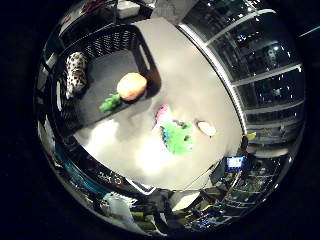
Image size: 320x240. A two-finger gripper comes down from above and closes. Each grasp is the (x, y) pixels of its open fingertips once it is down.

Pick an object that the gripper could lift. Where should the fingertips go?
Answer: [[204, 136], [209, 123]]

